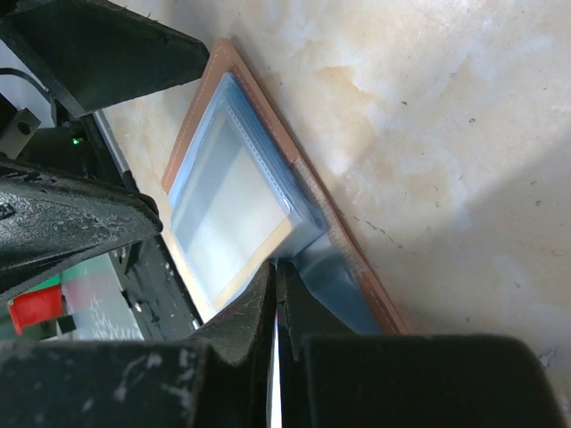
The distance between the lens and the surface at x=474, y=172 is 89 mm.
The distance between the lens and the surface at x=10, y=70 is 334 mm.
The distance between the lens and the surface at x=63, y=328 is 664 mm.
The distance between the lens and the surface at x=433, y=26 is 88 mm.
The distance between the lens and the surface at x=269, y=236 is 139 mm.
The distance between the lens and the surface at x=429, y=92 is 93 mm.
